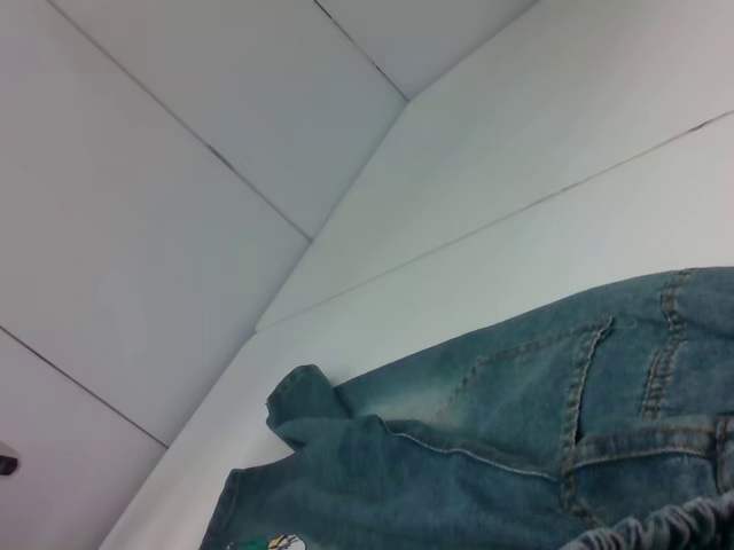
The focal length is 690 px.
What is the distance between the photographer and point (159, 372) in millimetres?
950

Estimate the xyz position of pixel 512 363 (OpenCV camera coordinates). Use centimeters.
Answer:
(8.3, 5.2, 41.6)

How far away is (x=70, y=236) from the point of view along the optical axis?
2.995ft

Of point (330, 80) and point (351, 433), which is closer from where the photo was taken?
point (351, 433)

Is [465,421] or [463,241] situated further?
[463,241]

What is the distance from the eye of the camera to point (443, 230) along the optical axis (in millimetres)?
706

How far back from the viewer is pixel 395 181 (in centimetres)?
99.8

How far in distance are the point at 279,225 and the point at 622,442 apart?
0.862 metres

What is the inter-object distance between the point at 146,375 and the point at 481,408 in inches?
25.20

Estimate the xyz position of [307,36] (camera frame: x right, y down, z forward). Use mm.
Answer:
(-112, -410, 1186)

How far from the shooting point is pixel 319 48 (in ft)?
3.927

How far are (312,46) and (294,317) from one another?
531 mm

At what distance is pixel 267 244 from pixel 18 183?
348 mm

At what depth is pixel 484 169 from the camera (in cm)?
74.4

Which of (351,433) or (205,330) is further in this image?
(205,330)

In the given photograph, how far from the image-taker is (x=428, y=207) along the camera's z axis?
2.614 feet

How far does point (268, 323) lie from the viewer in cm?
97.9

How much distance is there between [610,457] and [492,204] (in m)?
0.399

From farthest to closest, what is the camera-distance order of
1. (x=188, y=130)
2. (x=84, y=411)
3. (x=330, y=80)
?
(x=330, y=80) > (x=188, y=130) > (x=84, y=411)

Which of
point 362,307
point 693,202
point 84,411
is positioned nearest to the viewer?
point 693,202

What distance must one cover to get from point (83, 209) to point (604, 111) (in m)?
0.669

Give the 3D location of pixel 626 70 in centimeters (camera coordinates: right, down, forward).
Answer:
(23.0, -18.8, 63.6)

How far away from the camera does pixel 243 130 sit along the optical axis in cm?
108.5
